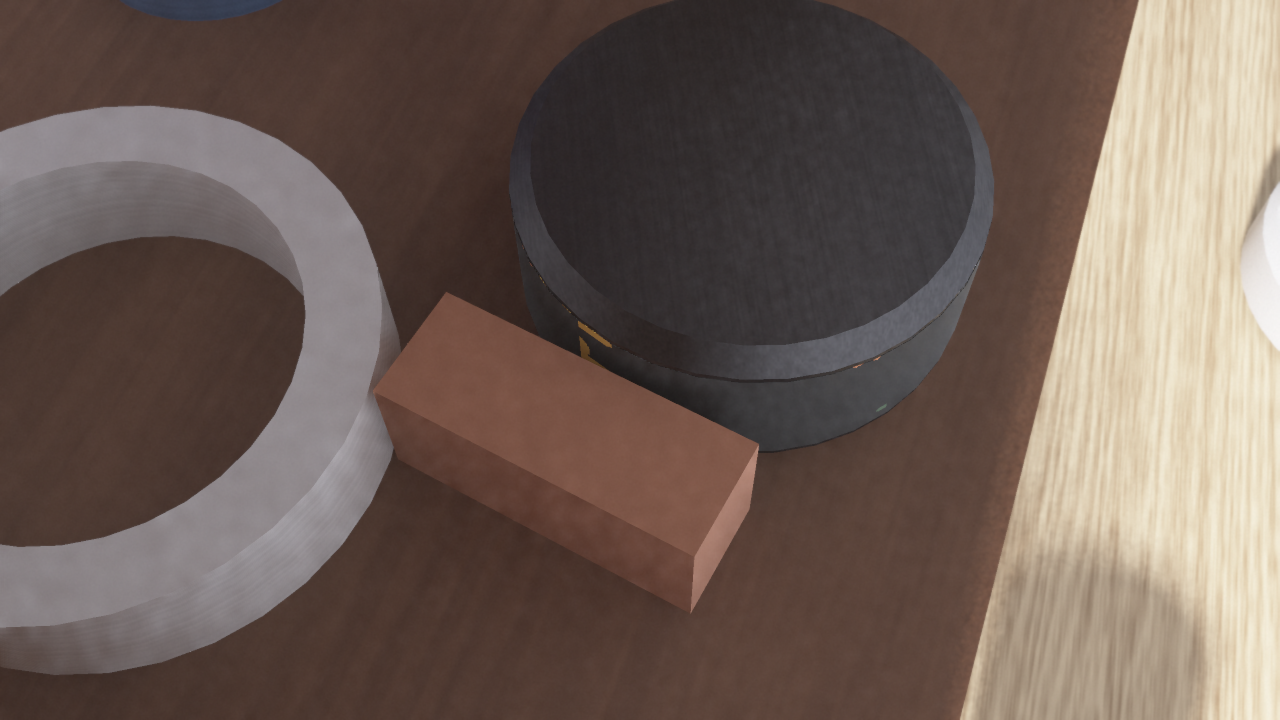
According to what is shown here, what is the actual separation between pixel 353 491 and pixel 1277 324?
1.612 ft

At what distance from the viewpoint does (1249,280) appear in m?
0.614

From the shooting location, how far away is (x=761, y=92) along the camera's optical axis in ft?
0.802

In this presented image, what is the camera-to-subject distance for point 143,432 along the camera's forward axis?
0.823 feet

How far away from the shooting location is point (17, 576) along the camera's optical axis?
0.212 m

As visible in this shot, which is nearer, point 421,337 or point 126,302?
point 421,337

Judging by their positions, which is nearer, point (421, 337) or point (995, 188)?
point (421, 337)

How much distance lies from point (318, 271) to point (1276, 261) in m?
0.485

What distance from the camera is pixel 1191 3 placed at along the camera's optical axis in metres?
0.713

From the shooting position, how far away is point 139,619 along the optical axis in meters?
0.213

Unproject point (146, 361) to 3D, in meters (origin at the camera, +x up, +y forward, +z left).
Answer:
(0.000, 0.258, 0.093)

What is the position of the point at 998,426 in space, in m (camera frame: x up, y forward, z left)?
(-0.012, 0.250, -0.065)

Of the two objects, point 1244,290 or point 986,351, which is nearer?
point 986,351

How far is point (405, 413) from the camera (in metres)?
0.226

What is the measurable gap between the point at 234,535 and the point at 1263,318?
520mm

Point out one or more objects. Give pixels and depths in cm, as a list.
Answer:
- can (752,212): 23.1 cm

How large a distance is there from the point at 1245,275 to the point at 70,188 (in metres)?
0.526

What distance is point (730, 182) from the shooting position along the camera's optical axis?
234 millimetres
